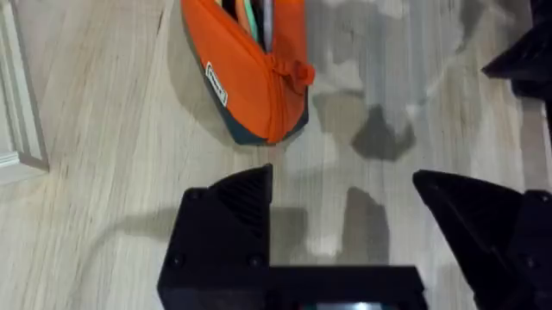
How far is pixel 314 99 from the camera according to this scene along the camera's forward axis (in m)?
0.339

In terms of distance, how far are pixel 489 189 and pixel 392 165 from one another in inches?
6.04

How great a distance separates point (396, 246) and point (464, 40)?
27.1cm

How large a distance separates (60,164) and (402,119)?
13.65 inches

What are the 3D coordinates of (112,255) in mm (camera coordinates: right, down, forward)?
(-141, 85, 274)

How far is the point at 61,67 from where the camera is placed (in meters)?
0.308

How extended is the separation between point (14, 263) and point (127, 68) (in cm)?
20.0

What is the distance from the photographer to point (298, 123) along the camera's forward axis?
314mm

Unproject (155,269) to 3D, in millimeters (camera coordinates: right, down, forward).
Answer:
(-104, 98, 276)

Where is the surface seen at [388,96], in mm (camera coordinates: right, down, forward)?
(129, -70, 353)

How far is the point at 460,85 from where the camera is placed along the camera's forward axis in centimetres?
37.1

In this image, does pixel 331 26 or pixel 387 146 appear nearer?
pixel 387 146

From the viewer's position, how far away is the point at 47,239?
0.270 m

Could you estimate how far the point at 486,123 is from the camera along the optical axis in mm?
363

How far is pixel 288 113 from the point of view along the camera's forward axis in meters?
0.269

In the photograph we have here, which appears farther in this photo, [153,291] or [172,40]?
[172,40]

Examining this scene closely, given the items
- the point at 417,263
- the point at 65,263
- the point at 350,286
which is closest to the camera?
the point at 350,286

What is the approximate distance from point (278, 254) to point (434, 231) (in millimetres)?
164

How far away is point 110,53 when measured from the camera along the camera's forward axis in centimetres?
31.9

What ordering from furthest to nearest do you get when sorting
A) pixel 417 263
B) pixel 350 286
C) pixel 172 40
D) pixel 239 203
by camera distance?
pixel 172 40 > pixel 417 263 > pixel 239 203 > pixel 350 286

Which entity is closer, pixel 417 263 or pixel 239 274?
pixel 239 274

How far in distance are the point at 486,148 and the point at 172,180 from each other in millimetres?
344

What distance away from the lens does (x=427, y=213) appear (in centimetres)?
32.6
